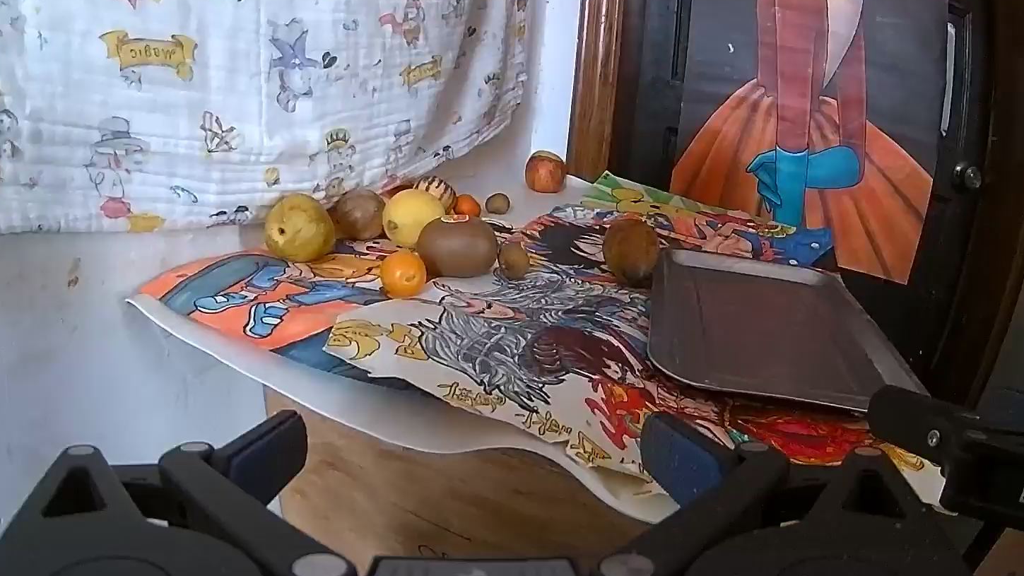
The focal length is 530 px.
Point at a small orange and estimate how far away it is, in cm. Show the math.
Position in the image: (403, 274)
Endpoints: (379, 273), (426, 273)
Size in the image = 426 - 379 = 47 px
True size ≈ 3.2 cm
Depth = focal length × true size / size in the image = 530 × 3.2 / 47 = 36.1 cm
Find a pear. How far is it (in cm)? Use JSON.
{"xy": [299, 226], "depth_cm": 37.7}
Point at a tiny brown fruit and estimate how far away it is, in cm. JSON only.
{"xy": [513, 259], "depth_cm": 41.1}
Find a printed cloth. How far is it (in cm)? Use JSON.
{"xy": [186, 9], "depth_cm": 26.6}
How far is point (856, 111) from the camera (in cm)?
79.9
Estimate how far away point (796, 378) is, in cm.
28.9
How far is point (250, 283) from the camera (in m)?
0.34
